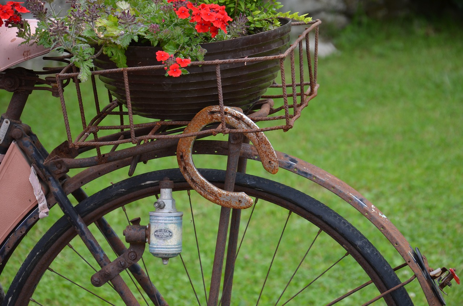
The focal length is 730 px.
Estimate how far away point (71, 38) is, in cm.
104.1
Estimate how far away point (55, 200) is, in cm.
120.4
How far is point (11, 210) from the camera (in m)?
1.223
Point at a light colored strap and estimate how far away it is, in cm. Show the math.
Position in the image: (39, 194)
Edges: (30, 167), (45, 216)
Span in pixels = √((45 − 30)² + (216 − 167)²) = 51 px
True span ≈ 8.5 cm
Distance from the camera = focal length × true span ÷ span in pixels = 730 × 8.5 ÷ 51 = 121.7 cm
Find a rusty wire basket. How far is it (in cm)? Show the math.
Position in the image: (150, 129)
Edges: (65, 122), (315, 77)
Span in pixels = √((315 − 65)² + (122 − 77)²) = 254 px
True span ≈ 42.5 cm
Distance from the camera = focal length × true span ÷ span in pixels = 730 × 42.5 ÷ 254 = 122.1 cm
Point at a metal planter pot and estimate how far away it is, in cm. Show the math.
Position in the image: (199, 77)
Edges: (113, 94), (286, 48)
Span in pixels = √((286 − 113)² + (94 − 48)²) = 179 px
True span ≈ 26.7 cm
Distance from the camera = focal length × true span ÷ span in pixels = 730 × 26.7 ÷ 179 = 108.9 cm
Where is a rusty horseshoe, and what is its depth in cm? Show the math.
Position in the image: (199, 178)
Edges: (221, 205), (225, 106)
Span in pixels = √((225 − 221)² + (205 − 106)²) = 99 px
True span ≈ 14.9 cm
Distance from the camera = focal length × true span ÷ span in pixels = 730 × 14.9 ÷ 99 = 109.9 cm
